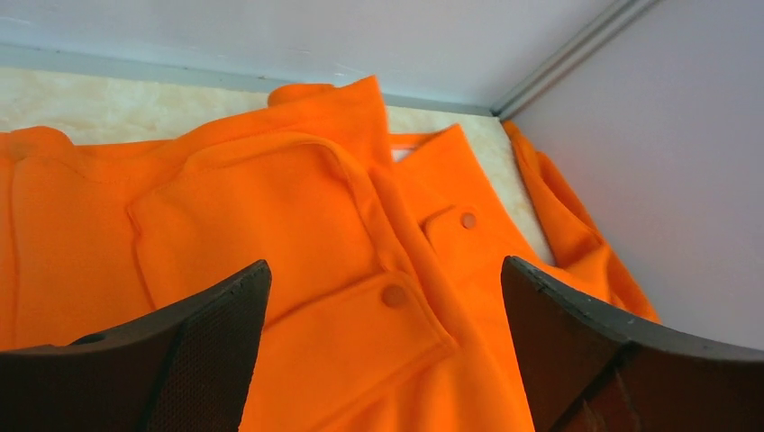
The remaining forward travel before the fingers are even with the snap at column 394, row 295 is 52 mm.
